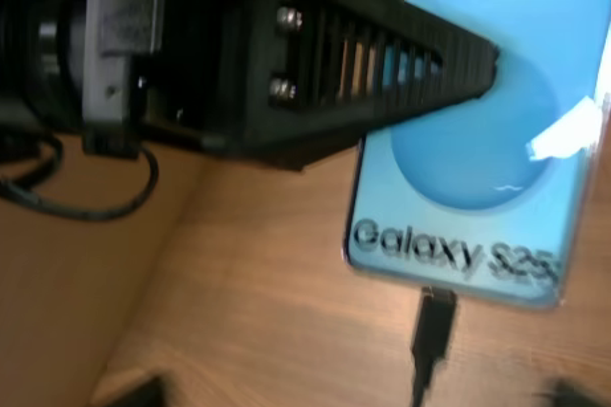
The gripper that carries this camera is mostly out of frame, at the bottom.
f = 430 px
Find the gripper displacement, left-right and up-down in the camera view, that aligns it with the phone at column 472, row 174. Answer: right by 3.6 centimetres, up by 3.3 centimetres
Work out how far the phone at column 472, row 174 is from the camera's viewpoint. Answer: 13.5 centimetres
